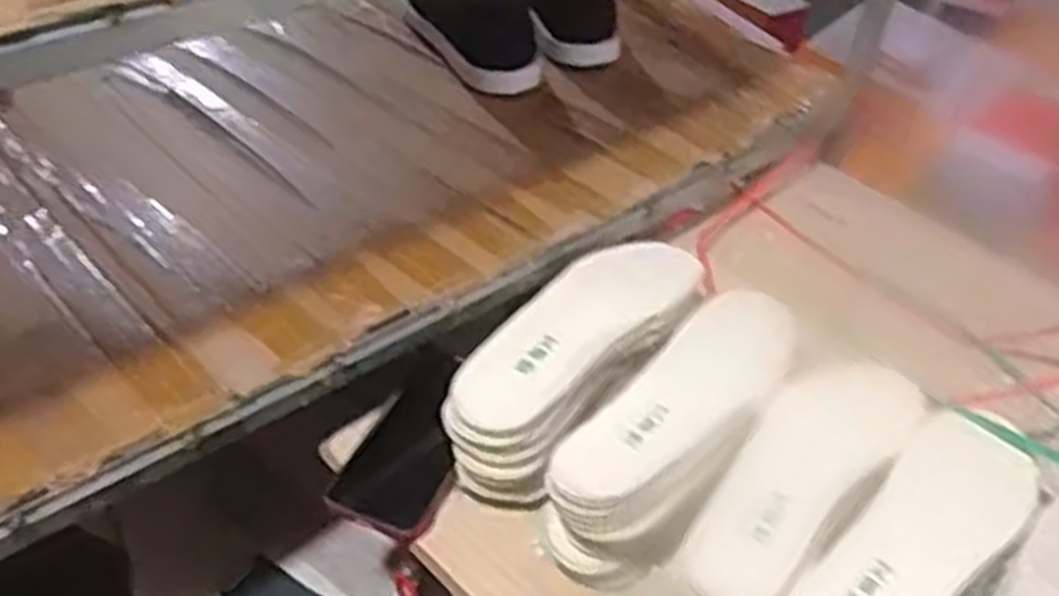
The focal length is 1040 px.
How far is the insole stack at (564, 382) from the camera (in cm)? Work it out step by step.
Edge pixels: (660, 241), (461, 489)
True size ~ 23.4 cm
Size in the image = sqrt((660 - 461)**2 + (489 - 241)**2) = 318 px
Depth = focal length * true size / size in the image = 1040 * 23.4 / 318 = 76.5 cm
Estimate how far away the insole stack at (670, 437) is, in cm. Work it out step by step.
Edge pixels: (786, 306), (550, 553)
True size ~ 23.8 cm
Size in the image = sqrt((786 - 550)**2 + (553 - 306)**2) = 342 px
Depth = focal length * true size / size in the image = 1040 * 23.8 / 342 = 72.4 cm
